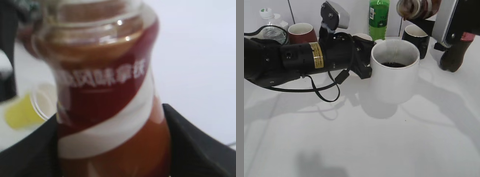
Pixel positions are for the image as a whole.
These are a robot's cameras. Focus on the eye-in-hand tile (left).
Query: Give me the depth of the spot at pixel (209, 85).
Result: 46.5 cm.
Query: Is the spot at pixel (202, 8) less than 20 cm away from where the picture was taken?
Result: No.
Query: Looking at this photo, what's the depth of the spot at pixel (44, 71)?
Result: 43.8 cm.
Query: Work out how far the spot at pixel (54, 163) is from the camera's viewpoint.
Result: 8.8 cm.
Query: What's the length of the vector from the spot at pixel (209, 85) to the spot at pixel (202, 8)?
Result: 20.7 cm.
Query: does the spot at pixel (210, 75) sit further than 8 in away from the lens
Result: Yes.
